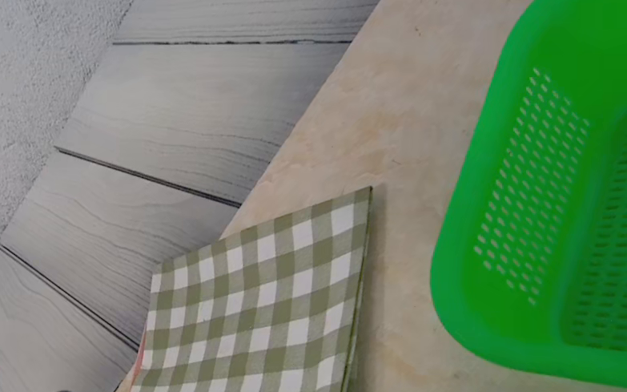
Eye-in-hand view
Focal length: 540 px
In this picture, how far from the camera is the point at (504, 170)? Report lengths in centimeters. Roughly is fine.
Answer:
38 centimeters.
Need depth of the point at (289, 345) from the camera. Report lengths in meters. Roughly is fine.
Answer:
0.50 meters.
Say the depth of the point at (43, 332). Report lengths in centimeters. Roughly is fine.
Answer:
64 centimeters.
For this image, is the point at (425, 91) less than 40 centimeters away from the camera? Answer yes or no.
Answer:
No.
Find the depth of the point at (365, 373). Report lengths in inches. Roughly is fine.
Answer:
18 inches.
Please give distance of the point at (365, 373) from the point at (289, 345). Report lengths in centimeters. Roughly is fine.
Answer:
8 centimeters.
